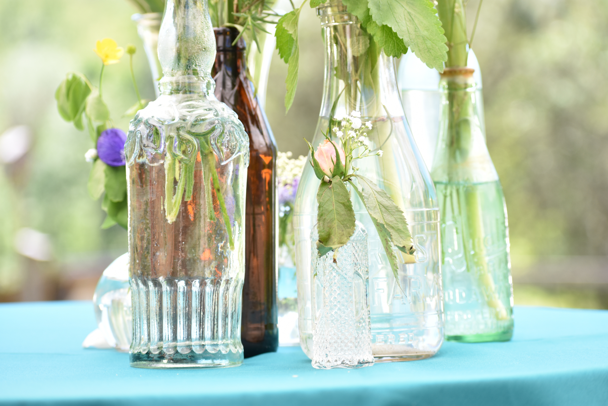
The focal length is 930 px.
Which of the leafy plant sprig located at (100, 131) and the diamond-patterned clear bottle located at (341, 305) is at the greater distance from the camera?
Farther: the leafy plant sprig

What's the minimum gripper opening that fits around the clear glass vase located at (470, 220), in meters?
About 0.047 meters.

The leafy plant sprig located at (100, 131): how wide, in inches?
Roughly 2.4 inches.

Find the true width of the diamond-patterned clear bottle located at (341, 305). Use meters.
I'd say 0.035 meters.

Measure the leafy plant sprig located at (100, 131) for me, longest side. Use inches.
It measures roughly 5.4 inches.

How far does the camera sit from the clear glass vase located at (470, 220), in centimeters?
The clear glass vase located at (470, 220) sits about 68.6 centimeters away.

